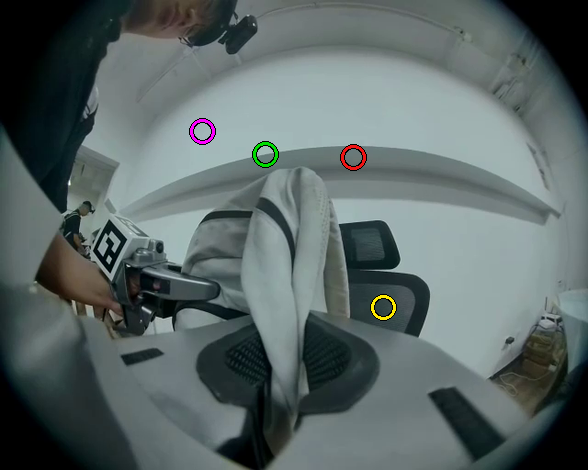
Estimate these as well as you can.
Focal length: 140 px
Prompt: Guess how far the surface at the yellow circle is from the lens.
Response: 35.2 centimetres, roughly.

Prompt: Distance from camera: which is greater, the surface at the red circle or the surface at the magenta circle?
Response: The more distant is the surface at the magenta circle.

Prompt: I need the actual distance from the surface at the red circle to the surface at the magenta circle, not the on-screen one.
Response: roughly 91.8 centimetres

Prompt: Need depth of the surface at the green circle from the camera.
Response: Approximately 52.2 centimetres.

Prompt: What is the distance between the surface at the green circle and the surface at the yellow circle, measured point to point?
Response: Straight line: 69.9 centimetres.

